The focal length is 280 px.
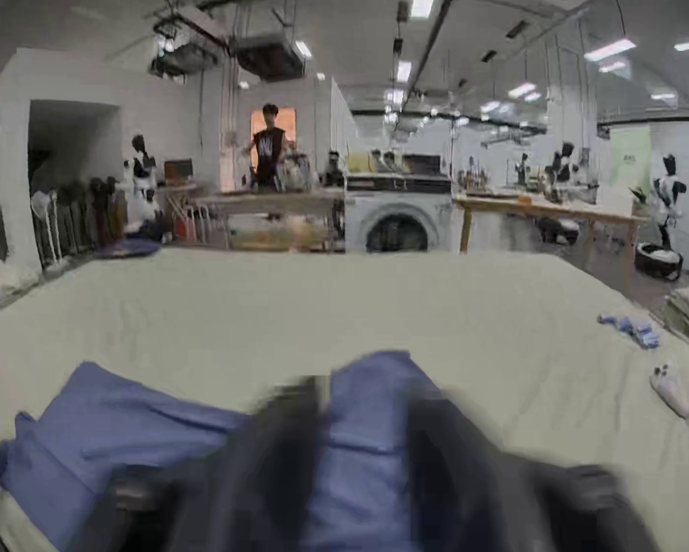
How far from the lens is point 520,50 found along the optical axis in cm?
428.6

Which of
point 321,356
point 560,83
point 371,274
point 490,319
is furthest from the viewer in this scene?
point 560,83

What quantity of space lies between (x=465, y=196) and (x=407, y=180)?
39.7 cm

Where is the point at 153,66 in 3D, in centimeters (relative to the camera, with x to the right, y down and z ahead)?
(-404.6, -415.1, 373.2)

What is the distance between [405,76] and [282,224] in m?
6.281

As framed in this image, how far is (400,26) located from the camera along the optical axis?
18.154 ft

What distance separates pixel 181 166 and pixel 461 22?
7.633 m

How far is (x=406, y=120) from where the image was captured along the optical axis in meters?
7.139

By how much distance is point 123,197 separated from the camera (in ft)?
12.308

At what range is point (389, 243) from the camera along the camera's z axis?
1.553 m

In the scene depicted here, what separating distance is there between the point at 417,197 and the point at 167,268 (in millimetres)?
1208

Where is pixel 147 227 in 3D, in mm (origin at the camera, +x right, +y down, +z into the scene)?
(-2634, -589, 3089)

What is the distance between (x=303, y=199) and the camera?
1.580 meters

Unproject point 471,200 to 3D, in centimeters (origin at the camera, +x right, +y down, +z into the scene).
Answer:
(70.3, -41.2, 140.5)

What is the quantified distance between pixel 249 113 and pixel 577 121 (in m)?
7.687

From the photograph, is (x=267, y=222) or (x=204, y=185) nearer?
(x=267, y=222)

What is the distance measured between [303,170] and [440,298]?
1.292 metres

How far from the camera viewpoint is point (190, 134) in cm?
515.6

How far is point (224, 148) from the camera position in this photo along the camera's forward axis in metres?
5.495

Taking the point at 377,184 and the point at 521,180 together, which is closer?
the point at 377,184

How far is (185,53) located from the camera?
11.715ft

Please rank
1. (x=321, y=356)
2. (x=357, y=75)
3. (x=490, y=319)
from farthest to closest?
(x=357, y=75) > (x=490, y=319) > (x=321, y=356)

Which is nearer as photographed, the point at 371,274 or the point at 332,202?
the point at 371,274
